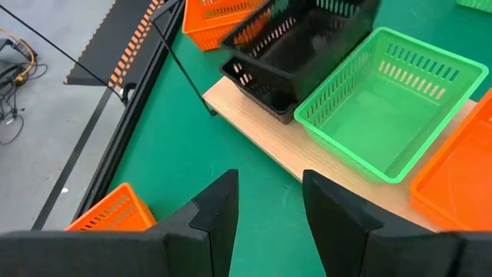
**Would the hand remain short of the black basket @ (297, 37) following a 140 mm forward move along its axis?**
yes

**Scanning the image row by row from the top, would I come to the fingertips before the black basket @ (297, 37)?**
No.

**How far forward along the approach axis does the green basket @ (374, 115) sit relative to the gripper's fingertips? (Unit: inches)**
About 7.8 in.

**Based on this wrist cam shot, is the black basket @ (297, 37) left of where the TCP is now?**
no

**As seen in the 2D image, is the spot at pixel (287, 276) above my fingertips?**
No.

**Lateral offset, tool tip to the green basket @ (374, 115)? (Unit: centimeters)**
Estimate: 14.3 cm right.

